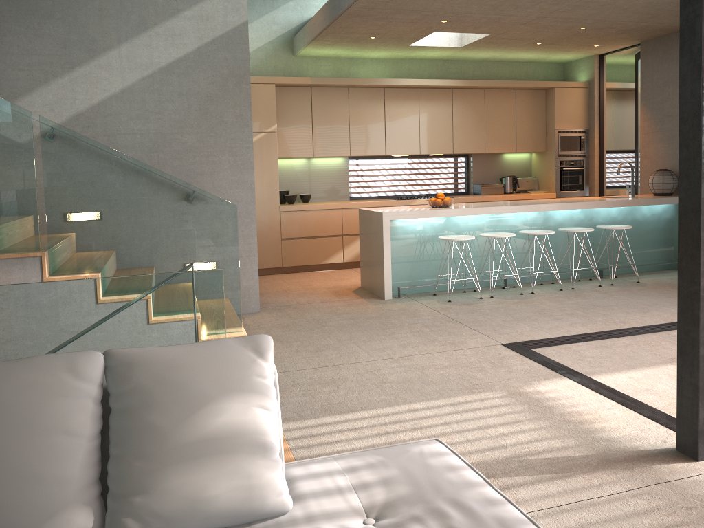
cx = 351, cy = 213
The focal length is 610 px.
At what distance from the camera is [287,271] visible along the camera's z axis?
8073 millimetres

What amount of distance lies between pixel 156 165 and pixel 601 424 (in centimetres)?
417

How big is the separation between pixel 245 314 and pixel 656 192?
5.35 meters

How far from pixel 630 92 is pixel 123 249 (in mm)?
8451

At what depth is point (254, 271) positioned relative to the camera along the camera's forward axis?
19.1 feet

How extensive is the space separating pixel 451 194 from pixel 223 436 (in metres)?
8.11

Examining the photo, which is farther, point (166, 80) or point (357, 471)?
point (166, 80)

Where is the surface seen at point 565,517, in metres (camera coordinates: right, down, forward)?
(0.81, 1.16, 2.31)

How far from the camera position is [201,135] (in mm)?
5611

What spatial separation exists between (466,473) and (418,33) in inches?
243

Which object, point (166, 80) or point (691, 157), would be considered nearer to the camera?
point (691, 157)

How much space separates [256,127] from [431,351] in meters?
4.34

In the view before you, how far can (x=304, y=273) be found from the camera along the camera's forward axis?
8.03 metres

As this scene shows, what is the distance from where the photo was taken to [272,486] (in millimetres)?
1652

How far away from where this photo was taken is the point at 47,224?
4.07 m

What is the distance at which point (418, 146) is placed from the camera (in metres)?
8.70

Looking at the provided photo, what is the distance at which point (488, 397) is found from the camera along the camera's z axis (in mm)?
3526

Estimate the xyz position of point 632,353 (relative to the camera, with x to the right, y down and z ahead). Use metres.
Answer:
(1.99, 1.00, 4.32)

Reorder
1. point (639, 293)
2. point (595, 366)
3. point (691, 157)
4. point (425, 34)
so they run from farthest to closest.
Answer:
1. point (425, 34)
2. point (639, 293)
3. point (595, 366)
4. point (691, 157)

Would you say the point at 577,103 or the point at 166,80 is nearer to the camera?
the point at 166,80

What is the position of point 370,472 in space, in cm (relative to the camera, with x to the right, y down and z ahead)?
(6, 82, 191)

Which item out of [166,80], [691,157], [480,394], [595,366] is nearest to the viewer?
[691,157]

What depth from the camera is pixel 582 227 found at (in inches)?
280
